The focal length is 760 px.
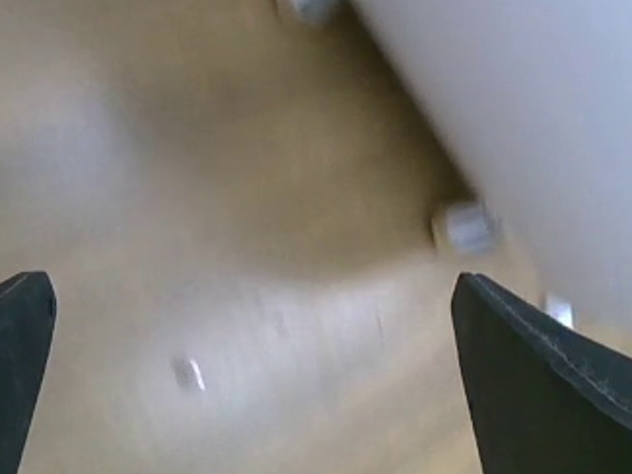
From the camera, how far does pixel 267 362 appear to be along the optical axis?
0.299m

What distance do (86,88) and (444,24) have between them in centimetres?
12.4

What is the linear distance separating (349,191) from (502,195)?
6.9 cm

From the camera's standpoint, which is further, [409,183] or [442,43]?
[409,183]

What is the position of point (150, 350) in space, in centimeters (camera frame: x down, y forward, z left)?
(4.1, 27.3, 5.9)

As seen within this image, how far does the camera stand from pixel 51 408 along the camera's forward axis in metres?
0.253

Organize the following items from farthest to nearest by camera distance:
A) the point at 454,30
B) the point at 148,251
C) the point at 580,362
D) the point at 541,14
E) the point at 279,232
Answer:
the point at 279,232, the point at 148,251, the point at 454,30, the point at 541,14, the point at 580,362

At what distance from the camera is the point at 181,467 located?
27.9 centimetres

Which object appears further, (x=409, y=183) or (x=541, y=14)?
(x=409, y=183)

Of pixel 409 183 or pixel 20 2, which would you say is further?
pixel 409 183

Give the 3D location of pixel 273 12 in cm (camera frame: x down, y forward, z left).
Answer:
(-9.1, 30.3, 1.7)

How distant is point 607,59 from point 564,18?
17mm

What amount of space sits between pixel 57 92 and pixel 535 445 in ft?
0.673

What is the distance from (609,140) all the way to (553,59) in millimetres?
31

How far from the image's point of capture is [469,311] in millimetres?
145

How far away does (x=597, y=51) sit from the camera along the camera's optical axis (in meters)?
0.214

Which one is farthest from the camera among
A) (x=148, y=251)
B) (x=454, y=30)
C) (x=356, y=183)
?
(x=356, y=183)

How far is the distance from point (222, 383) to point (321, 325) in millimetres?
49

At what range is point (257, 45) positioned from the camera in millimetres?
298

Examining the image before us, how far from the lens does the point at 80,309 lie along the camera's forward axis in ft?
0.850

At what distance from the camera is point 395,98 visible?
33.7 centimetres

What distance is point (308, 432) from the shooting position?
12.18 inches

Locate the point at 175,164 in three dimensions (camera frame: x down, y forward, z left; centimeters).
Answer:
(-2.7, 27.9, 5.2)
